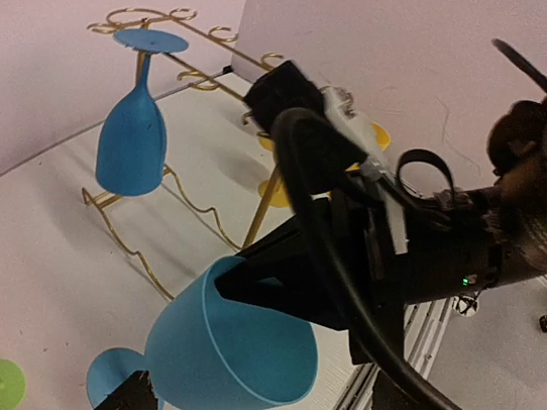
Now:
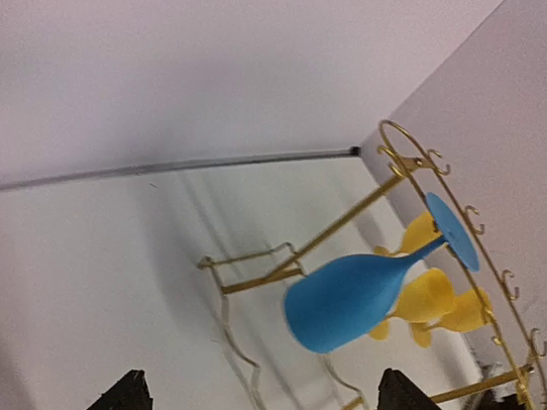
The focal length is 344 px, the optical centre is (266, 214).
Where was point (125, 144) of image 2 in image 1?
[6, 140]
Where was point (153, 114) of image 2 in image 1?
[13, 107]
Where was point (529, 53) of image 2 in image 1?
out of view
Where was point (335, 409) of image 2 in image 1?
hidden
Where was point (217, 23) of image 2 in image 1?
[19, 20]
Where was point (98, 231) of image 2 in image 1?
[6, 210]
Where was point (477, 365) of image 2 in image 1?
hidden
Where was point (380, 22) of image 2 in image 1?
out of view
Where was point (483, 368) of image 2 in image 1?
hidden
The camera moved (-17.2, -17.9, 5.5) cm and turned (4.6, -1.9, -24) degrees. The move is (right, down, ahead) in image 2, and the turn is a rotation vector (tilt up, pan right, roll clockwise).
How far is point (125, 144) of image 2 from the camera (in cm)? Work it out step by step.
In image 1: (6, 140)
Lens distortion: too large to triangulate
Estimated depth ≈ 49.1 cm
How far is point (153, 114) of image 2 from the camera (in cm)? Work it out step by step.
In image 1: (13, 107)
Lens distortion: too large to triangulate
Estimated depth ≈ 46.9 cm
